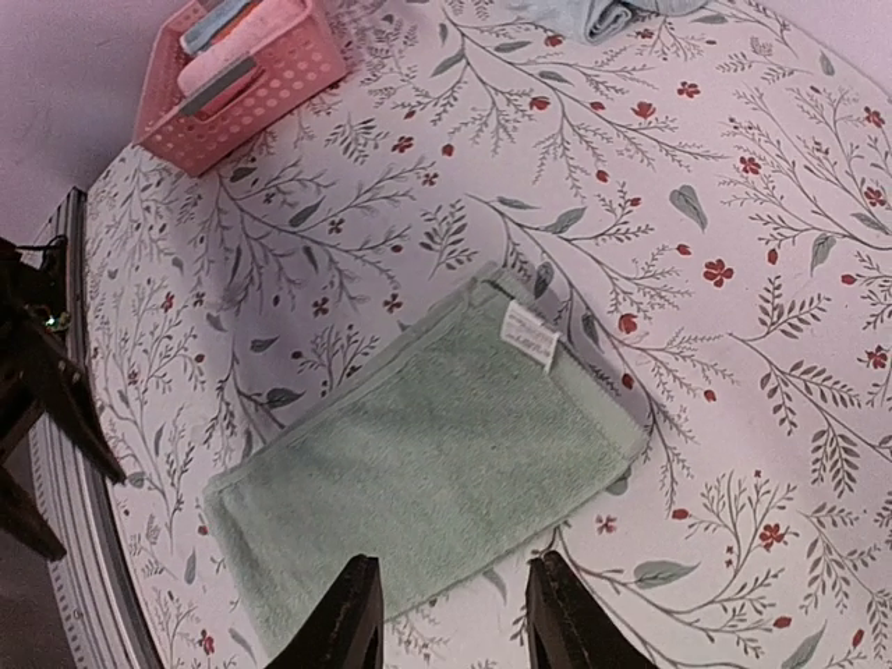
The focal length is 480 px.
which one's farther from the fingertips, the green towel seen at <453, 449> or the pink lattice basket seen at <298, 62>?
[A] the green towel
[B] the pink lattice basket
B
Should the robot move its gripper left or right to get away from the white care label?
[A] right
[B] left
B
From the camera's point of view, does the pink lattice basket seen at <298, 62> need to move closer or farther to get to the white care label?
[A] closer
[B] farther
A
